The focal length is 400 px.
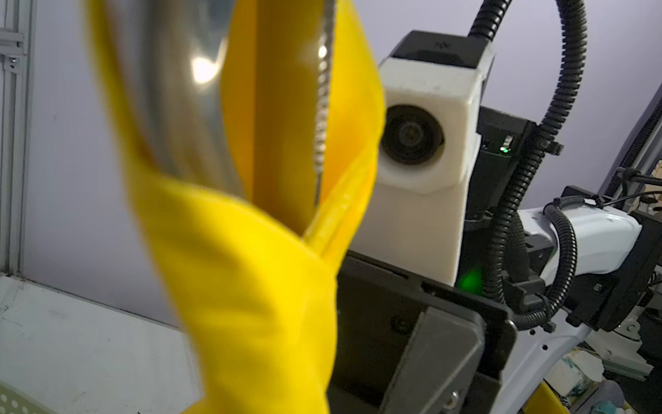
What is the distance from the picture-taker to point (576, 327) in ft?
1.491

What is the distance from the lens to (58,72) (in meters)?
0.629

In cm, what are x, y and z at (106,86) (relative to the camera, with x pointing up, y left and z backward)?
(1.3, 2.7, -4.6)

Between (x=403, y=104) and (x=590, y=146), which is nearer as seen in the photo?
(x=403, y=104)

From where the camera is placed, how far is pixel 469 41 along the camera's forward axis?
14.3 cm

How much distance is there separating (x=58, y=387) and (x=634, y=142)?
958mm

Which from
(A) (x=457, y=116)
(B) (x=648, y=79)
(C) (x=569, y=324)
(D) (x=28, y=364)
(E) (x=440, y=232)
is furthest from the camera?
(B) (x=648, y=79)

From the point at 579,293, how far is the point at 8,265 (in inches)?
35.95

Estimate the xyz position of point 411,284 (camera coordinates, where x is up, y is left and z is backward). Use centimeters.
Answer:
(-2.9, -3.0, -16.1)

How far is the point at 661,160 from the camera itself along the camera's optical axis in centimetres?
72.3

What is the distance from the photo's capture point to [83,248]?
2.346 ft

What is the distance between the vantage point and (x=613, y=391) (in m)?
0.847

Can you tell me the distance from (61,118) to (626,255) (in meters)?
0.803

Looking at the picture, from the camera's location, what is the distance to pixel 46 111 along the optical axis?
0.644 meters

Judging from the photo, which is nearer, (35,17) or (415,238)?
(415,238)

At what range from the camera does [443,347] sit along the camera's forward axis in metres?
0.133

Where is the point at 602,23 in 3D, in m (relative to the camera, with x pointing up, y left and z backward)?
(0.250, -0.396, -0.680)

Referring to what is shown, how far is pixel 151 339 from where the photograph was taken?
2.153 feet

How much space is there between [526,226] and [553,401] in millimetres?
598

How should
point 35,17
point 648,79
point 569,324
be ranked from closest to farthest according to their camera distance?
point 569,324 → point 35,17 → point 648,79

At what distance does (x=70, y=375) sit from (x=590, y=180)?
34.99 inches

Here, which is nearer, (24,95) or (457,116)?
(457,116)

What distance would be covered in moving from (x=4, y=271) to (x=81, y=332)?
245mm
